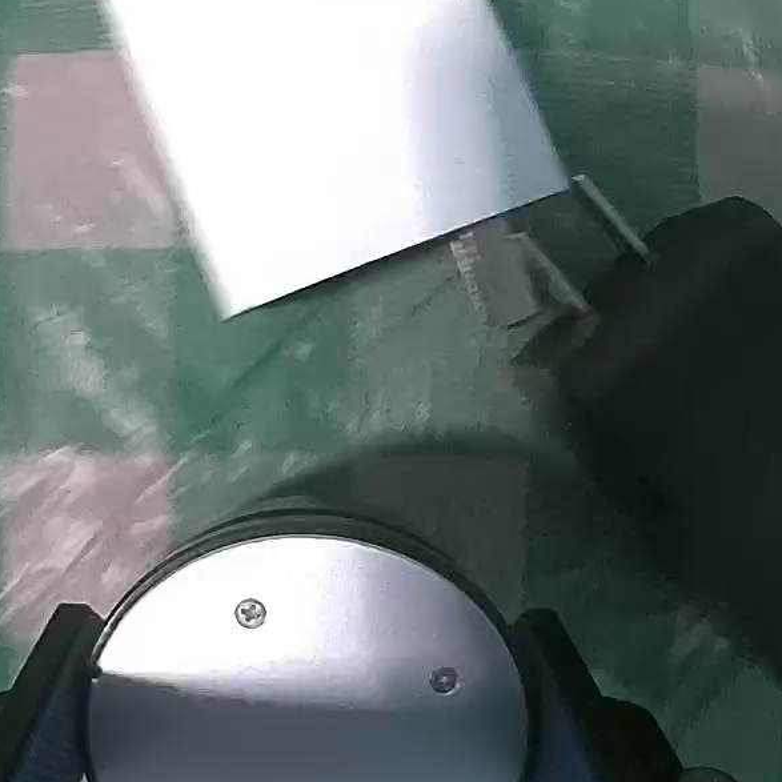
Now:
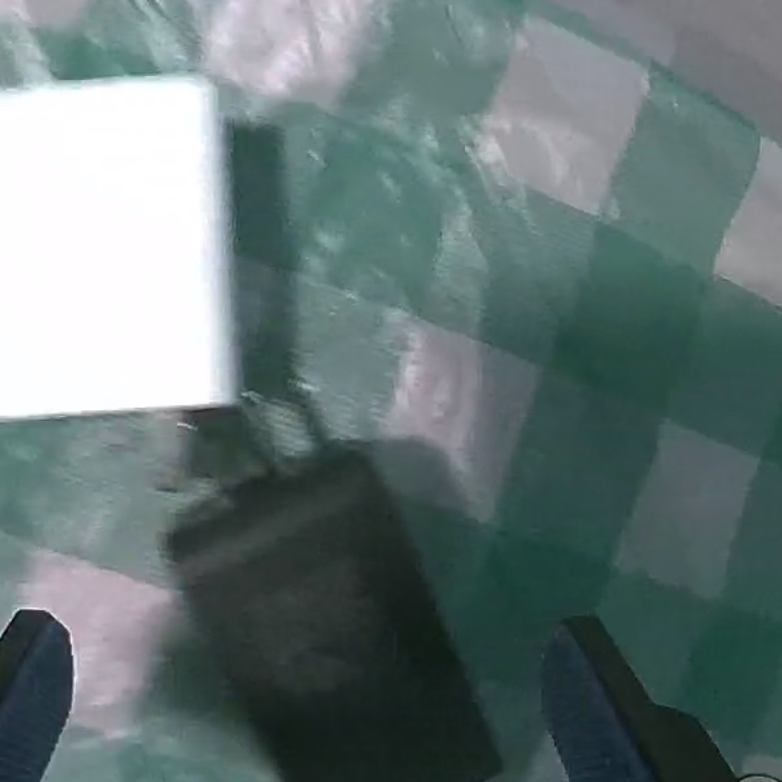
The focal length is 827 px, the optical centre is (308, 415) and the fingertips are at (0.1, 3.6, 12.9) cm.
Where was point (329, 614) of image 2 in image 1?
[761, 409]
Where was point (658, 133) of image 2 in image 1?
out of view
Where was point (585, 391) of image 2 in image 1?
out of view
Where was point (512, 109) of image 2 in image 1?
out of view
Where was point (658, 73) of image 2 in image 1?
out of view
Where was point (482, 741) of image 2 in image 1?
out of view
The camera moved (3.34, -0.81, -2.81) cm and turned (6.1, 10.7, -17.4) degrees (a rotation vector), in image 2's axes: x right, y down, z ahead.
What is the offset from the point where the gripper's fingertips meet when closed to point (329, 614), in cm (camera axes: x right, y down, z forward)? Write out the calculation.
Same point in image 1: (761, 409)
Lens distortion: too large to triangulate
Estimated depth ≈ 12.8 cm
Right of the camera = (x − centre x) × depth ÷ focal length = (329 − 308) × 12.8 ÷ 827 = 0.3 cm
Down from the camera = (y − centre y) × depth ÷ focal length = (614 − 415) × 12.8 ÷ 827 = 3.1 cm
From the fingertips = (right, down, depth) − fingertips = (0.3, 3.1, 12.8) − (0.1, 3.6, 12.9) = (0.2, -0.5, -0.1) cm
Between the fingers? yes
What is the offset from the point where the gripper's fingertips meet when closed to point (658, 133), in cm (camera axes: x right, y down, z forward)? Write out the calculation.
Same point in image 1: out of view, so can't triangulate
Estimated depth ≈ 15.7 cm
Right of the camera ≈ 7.4 cm
Down from the camera ≈ -6.0 cm
From the fingertips = (right, down, depth) − fingertips = (7.4, -6.0, 15.7) − (0.1, 3.6, 12.9) = (7.3, -9.6, 2.8) cm
Between the fingers? no
